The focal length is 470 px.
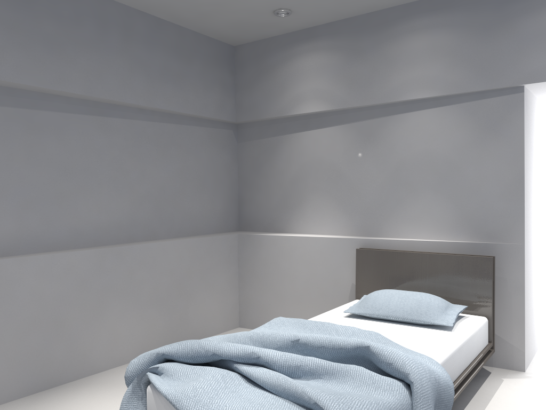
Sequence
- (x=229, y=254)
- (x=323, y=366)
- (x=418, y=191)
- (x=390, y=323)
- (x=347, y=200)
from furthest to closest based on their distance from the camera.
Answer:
1. (x=229, y=254)
2. (x=347, y=200)
3. (x=418, y=191)
4. (x=390, y=323)
5. (x=323, y=366)

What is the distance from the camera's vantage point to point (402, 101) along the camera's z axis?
12.4 feet

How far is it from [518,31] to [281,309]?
2.89 m

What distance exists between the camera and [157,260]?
3.82 metres

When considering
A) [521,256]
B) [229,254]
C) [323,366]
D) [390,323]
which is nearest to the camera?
[323,366]

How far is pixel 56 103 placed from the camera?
10.9ft

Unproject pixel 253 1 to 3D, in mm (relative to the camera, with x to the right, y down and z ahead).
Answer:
(-149, -1554, 3623)

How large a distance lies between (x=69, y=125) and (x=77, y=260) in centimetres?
97

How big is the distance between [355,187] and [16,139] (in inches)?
102

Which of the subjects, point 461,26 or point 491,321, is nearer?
point 491,321

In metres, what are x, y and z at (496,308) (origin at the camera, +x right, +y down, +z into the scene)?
(1.61, 0.74, 3.40)

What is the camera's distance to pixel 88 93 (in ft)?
11.1

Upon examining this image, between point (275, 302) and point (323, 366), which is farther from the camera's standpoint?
point (275, 302)

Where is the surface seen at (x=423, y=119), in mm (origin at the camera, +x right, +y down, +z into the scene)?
(1178, -665, 3699)

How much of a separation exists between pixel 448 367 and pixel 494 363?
3.90 feet

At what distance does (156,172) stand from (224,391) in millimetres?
2473

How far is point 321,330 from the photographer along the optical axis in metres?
2.75

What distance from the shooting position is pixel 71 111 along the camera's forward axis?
3.42 m

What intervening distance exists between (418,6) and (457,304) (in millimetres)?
2263

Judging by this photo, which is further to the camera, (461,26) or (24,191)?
(461,26)

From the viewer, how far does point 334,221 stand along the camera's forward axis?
13.8 ft

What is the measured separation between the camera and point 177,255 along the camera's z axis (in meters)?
3.98

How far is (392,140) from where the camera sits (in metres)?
3.86
